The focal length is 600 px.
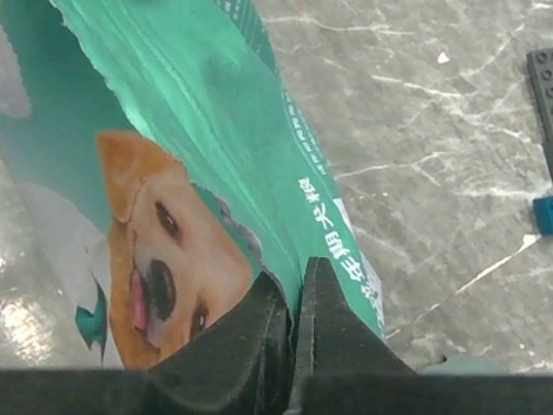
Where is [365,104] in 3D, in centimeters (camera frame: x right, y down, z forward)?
(7.7, -8.8, 50.4)

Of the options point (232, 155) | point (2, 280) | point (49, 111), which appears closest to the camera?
point (232, 155)

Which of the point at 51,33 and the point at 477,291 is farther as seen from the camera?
the point at 477,291

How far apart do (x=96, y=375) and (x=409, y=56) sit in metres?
0.52

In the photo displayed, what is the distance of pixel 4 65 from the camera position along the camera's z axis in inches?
9.19

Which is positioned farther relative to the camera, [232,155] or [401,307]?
[401,307]

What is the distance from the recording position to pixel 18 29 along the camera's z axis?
217 mm

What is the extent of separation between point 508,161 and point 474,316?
139mm

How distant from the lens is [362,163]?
0.50 m

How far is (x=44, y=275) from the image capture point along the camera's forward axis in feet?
1.49

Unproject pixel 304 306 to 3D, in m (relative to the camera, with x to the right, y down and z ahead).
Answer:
(0.005, 0.017, 0.106)

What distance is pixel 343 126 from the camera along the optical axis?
49.9cm

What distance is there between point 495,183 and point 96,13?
0.45m

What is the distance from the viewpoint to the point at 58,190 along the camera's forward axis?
261mm

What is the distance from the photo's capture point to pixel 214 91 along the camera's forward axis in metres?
0.15

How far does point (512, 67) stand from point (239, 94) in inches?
17.33

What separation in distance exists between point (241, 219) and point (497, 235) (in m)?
0.42

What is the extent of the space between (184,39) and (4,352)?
0.37m

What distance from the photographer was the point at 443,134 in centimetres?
51.0

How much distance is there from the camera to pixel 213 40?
0.516 feet

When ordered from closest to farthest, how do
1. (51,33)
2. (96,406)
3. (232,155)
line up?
1. (96,406)
2. (232,155)
3. (51,33)

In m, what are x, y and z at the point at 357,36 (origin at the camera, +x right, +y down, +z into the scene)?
(0.071, -0.148, 0.511)

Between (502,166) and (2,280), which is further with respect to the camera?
(502,166)
